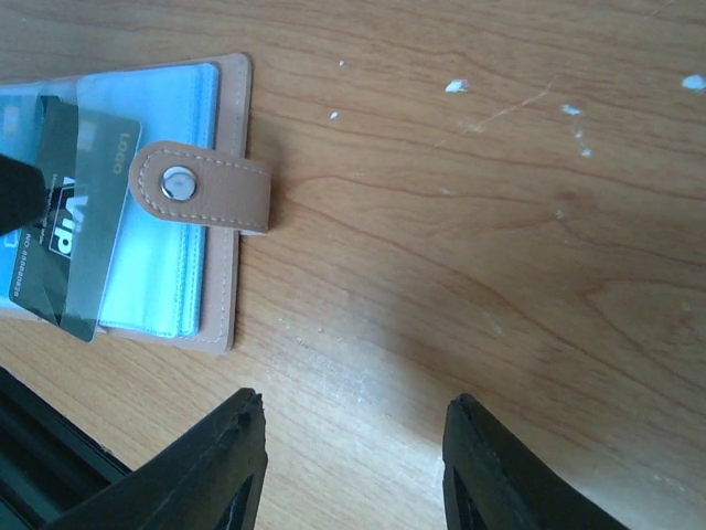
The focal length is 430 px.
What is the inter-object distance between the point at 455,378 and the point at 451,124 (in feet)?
0.240

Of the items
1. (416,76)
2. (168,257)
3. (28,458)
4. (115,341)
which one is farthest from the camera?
(28,458)

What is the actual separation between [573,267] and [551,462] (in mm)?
52

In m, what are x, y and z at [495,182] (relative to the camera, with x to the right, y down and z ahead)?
(0.040, -0.022, 0.120)

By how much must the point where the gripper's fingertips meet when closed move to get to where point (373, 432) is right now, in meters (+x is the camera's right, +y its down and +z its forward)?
(0.005, 0.020, 0.038)

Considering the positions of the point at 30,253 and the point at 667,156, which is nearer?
the point at 667,156

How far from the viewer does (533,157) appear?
0.116 metres

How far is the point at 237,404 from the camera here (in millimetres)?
81

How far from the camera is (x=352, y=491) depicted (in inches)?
5.34

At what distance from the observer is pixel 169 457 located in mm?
62

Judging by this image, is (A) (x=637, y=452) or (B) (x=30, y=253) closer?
(A) (x=637, y=452)

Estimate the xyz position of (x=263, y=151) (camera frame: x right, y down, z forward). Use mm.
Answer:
(-31, -38, 148)

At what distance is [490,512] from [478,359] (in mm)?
59

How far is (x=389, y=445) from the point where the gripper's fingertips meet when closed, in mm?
43

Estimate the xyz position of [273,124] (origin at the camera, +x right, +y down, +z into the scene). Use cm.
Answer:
(-2.7, -4.7, 14.7)

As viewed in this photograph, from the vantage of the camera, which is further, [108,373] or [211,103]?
[108,373]

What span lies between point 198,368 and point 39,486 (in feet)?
0.375

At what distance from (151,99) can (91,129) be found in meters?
0.031

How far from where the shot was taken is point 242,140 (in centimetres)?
14.9

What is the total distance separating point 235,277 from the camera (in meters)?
0.150

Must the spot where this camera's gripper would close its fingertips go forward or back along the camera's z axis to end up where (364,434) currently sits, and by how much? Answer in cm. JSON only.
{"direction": "forward", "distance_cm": 3.9}

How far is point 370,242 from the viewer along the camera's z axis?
0.134 m

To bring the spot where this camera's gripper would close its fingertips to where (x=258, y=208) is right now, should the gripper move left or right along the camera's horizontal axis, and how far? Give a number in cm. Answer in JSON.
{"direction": "left", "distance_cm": 3.1}

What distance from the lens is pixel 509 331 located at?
11.9 cm

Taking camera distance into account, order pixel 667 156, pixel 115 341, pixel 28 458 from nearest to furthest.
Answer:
1. pixel 667 156
2. pixel 115 341
3. pixel 28 458

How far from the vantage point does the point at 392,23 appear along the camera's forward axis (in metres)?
0.131
